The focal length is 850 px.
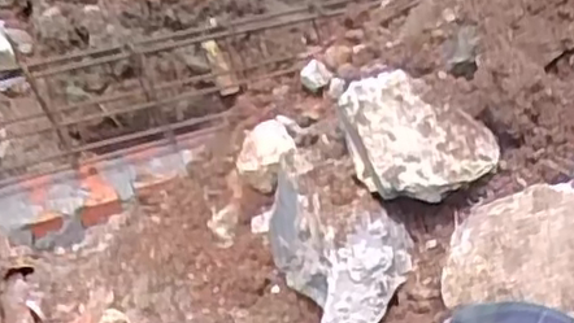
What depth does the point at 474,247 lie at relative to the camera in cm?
81.6

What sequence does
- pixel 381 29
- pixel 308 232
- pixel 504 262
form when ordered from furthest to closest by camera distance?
pixel 381 29 → pixel 308 232 → pixel 504 262

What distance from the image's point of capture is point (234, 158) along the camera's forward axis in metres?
1.173

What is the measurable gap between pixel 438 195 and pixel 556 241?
0.157m

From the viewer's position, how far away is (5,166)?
1691mm

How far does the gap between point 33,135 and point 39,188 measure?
155mm

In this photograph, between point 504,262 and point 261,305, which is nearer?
point 504,262

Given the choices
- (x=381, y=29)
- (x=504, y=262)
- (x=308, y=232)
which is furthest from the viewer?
(x=381, y=29)

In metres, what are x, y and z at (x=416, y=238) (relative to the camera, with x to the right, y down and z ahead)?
(0.146, 0.086, 0.948)

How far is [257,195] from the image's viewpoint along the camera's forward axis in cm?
113.2

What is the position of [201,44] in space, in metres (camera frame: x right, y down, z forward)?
(-0.150, -0.212, 1.633)

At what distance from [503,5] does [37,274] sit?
812 millimetres

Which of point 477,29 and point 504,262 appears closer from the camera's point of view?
point 504,262

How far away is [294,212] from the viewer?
3.214ft

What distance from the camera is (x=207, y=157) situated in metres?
1.253

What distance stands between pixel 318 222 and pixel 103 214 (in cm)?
67.7

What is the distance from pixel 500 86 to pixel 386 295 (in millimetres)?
261

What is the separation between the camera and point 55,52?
1625 mm

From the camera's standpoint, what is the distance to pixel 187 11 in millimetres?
1651

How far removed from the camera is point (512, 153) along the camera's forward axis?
923 mm

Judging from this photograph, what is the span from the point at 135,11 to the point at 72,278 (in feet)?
1.806

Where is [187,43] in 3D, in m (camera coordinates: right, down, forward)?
(-0.175, -0.212, 1.624)
